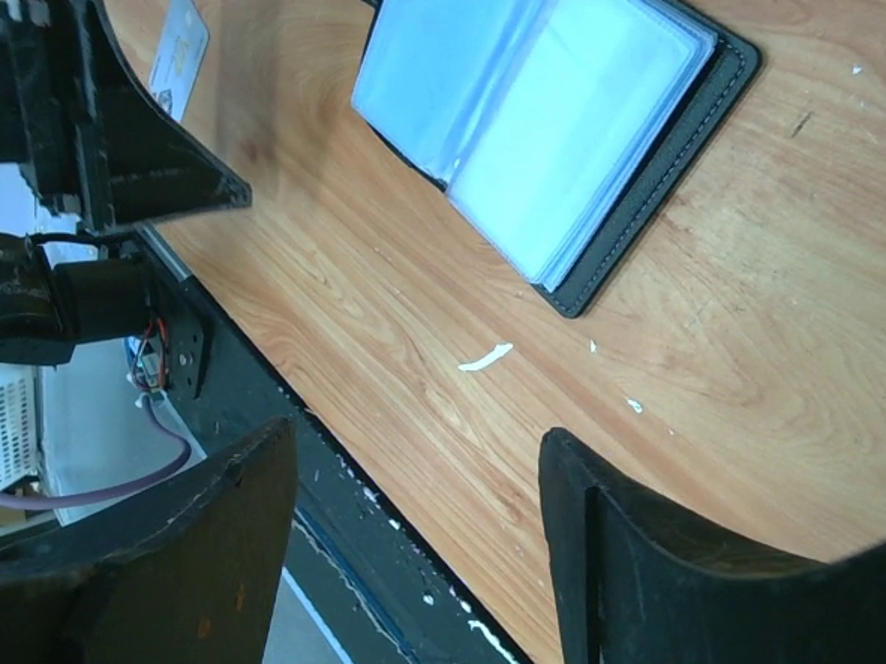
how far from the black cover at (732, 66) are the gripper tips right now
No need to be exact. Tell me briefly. Looks like 6 inches.
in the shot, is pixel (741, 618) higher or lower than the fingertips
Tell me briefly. In the shot, pixel (741, 618) appears lower than the fingertips.
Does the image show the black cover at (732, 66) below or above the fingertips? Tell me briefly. In the image, the black cover at (732, 66) is above the fingertips.
